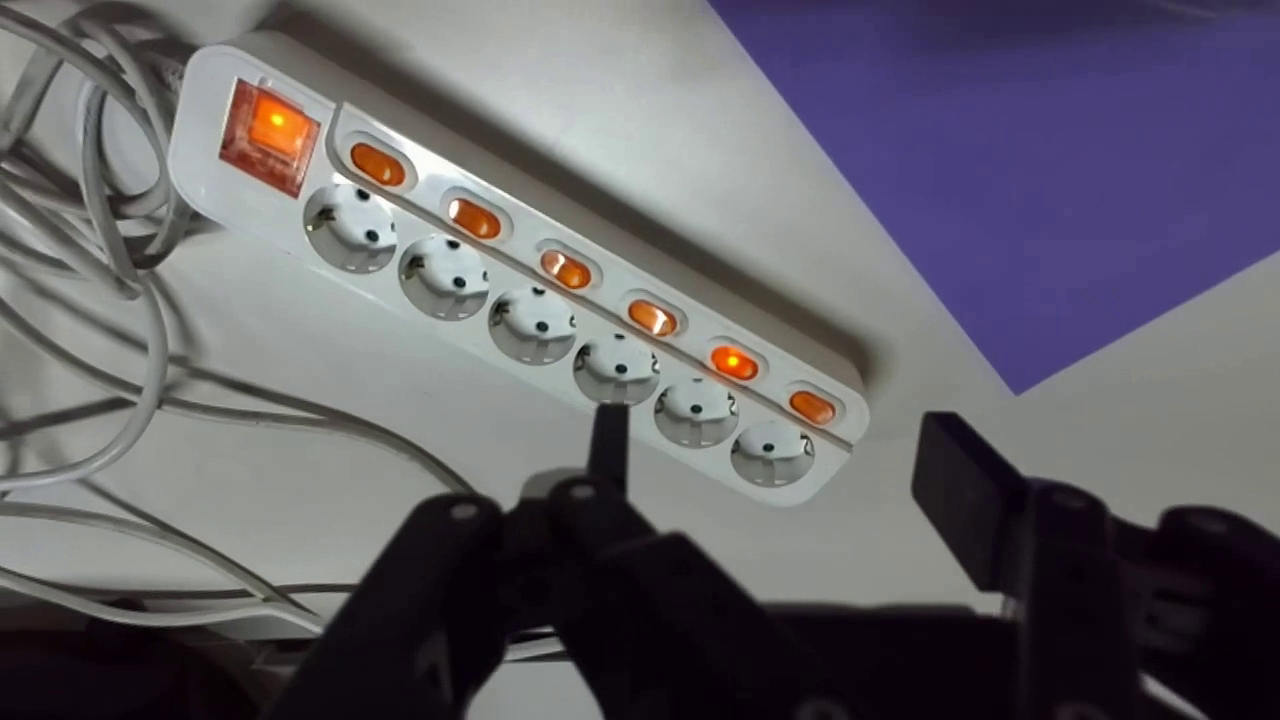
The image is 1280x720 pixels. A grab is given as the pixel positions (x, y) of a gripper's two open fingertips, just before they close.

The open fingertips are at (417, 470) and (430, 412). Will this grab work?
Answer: No

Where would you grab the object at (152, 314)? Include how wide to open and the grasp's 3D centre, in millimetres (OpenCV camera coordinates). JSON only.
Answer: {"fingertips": [[205, 367], [210, 432]], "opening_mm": 45, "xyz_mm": [-232, 20, 391]}

